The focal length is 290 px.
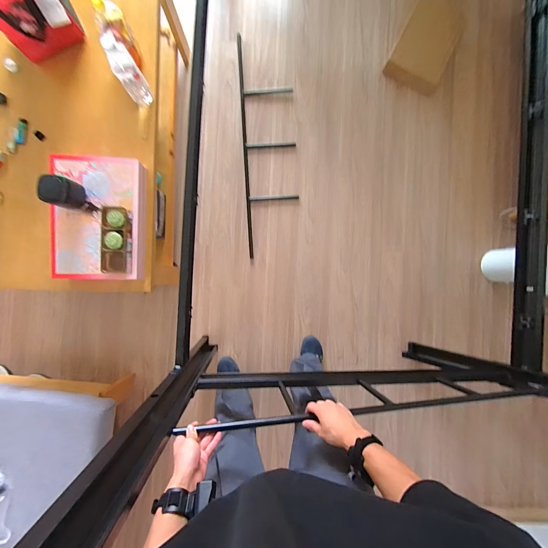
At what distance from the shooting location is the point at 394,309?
1.43 meters

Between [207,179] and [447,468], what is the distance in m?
1.86

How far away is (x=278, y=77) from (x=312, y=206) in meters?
0.67

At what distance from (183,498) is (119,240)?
68.6 centimetres

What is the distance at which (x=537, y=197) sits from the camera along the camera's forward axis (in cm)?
103.3

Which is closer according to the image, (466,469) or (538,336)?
(538,336)

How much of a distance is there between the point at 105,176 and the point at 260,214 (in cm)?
70.7

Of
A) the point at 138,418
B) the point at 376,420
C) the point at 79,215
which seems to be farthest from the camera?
the point at 376,420

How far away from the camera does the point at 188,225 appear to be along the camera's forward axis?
91.5 centimetres

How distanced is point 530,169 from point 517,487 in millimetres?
1471

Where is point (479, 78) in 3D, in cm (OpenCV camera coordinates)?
(106.8, -101.3, 148.7)

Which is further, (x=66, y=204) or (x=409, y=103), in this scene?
(x=409, y=103)

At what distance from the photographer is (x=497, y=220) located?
1.48 meters

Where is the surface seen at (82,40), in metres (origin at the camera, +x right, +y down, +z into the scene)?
(-0.639, -0.778, 0.955)

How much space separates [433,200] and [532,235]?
500 mm

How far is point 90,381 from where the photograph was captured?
1.38 m

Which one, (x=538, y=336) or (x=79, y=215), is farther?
(x=538, y=336)

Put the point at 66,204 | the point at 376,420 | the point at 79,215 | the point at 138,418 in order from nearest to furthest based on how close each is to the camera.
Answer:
1. the point at 138,418
2. the point at 66,204
3. the point at 79,215
4. the point at 376,420

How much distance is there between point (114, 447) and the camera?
48.5 cm

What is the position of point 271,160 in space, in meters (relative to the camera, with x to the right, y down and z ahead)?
(-0.012, -0.571, 1.436)

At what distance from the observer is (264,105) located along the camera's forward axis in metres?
1.44

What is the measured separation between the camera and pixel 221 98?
56.16 inches

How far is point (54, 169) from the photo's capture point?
85.4 cm
